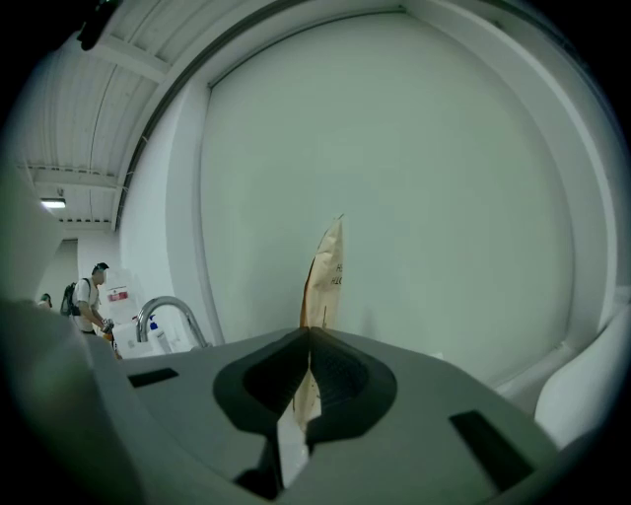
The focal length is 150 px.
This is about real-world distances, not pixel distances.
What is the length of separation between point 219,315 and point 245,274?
26.4 cm

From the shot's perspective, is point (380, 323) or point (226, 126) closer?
point (380, 323)

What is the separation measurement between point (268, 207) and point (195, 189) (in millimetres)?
473

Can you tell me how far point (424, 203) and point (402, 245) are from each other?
0.12 m

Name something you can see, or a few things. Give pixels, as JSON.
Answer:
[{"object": "wrapper", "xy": [324, 277]}]

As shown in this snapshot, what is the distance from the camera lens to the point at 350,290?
368mm

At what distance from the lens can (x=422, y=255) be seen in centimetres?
30.8

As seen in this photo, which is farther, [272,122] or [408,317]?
[272,122]

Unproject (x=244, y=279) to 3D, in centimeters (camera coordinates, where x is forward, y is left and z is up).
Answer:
(48.4, 24.4, -9.1)

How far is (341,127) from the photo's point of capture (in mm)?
354

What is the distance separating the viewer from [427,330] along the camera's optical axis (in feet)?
1.00

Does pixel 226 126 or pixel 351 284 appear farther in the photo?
pixel 226 126

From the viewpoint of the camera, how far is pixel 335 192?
371mm

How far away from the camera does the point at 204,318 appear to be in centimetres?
50.9

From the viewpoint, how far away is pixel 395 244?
0.33 meters

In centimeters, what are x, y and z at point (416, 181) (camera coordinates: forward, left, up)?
(30.3, -24.9, 17.5)

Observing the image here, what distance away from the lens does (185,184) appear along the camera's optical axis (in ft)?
1.71

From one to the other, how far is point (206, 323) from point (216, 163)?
69.3 cm
